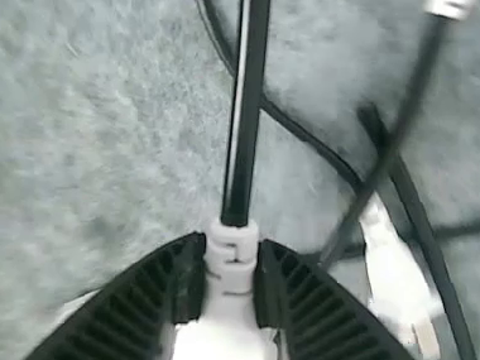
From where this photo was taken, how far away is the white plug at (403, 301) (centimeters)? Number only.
17.1
